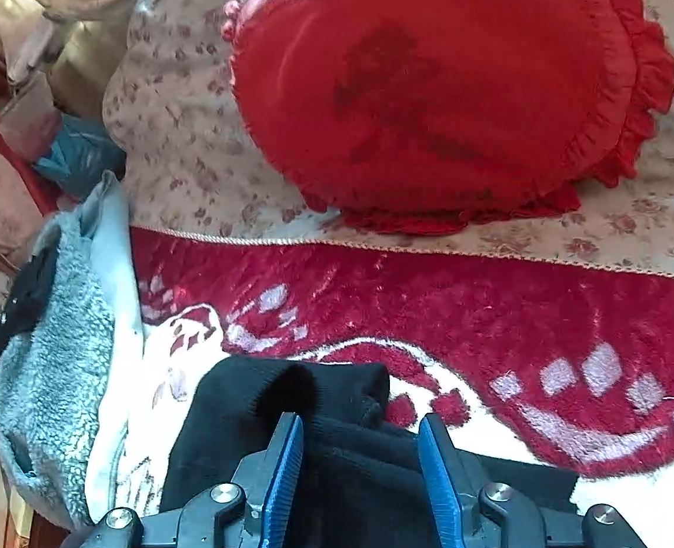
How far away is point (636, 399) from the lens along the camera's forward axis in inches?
5.16

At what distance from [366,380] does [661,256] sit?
245 millimetres

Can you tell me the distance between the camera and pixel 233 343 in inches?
12.05

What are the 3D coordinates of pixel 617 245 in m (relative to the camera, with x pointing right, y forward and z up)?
(0.222, 0.227, 0.033)

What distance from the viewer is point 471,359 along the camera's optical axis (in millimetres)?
201

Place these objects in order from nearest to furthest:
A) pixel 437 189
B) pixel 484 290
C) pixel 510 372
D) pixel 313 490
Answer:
pixel 313 490, pixel 510 372, pixel 484 290, pixel 437 189

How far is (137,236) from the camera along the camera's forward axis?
524 mm

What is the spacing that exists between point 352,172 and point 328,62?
0.353ft

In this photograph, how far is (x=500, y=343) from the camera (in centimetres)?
19.9

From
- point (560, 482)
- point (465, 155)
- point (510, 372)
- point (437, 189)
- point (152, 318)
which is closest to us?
point (560, 482)

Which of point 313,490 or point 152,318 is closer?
point 313,490

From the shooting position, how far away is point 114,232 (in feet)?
1.678

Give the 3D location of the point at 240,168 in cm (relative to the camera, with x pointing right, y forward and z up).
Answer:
(-14.7, 53.1, 16.5)

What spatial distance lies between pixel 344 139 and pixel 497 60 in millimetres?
149

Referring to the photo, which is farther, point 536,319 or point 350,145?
point 350,145

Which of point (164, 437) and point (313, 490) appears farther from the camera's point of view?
point (164, 437)

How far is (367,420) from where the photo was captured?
174 mm

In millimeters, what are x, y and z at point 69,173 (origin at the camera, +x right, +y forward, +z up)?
(-706, 747, 299)

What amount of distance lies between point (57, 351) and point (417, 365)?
0.461 meters

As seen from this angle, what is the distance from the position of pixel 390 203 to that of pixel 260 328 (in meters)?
0.168

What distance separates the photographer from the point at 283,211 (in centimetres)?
52.4

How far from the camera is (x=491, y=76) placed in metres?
0.222

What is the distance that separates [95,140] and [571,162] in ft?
3.564
